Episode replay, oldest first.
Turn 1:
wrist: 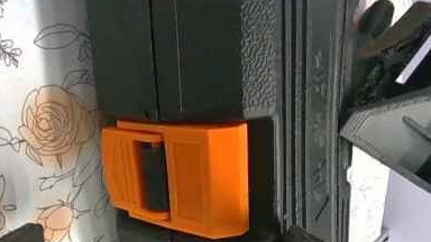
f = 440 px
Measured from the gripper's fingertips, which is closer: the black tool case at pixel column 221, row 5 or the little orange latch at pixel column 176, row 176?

the little orange latch

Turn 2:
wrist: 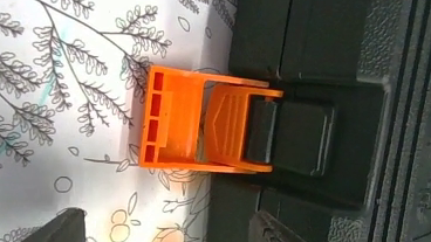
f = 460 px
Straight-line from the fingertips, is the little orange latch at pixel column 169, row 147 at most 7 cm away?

yes

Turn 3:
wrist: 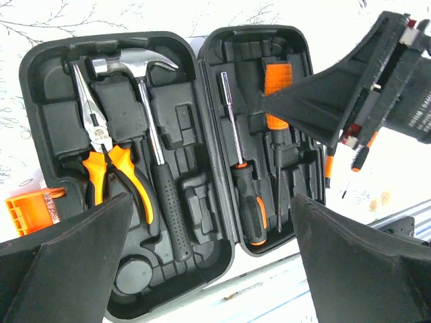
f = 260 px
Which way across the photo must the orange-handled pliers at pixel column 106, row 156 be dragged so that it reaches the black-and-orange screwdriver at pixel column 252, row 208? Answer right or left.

right

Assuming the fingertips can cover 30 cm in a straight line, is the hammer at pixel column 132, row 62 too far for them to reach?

no

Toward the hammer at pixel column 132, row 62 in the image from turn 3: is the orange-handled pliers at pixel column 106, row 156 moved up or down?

up

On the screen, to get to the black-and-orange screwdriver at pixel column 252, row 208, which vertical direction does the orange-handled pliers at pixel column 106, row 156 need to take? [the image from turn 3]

down

